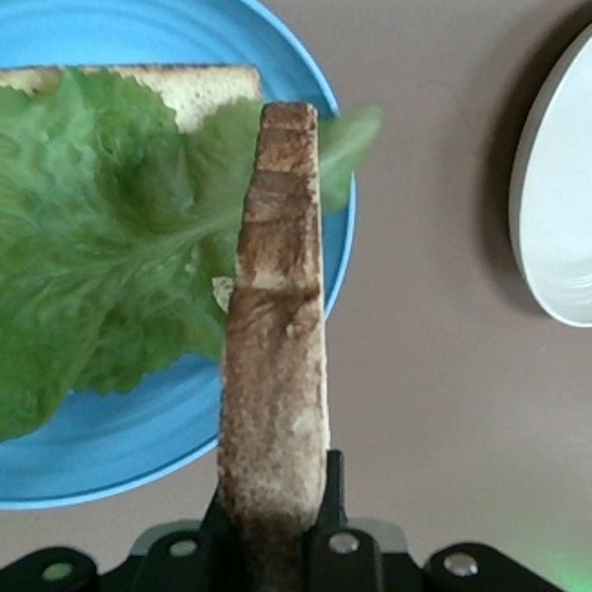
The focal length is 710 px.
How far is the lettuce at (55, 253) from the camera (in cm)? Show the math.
Physical size: about 10.2 cm
Edge pixels: (55, 89), (55, 409)
Size in pixels = 409 - 89 = 320 px
Depth = focal length * physical size / size in pixels = 710 * 10.2 / 320 = 22.6 cm
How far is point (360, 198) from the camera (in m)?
0.327
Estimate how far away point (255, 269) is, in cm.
14.5
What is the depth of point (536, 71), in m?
0.362
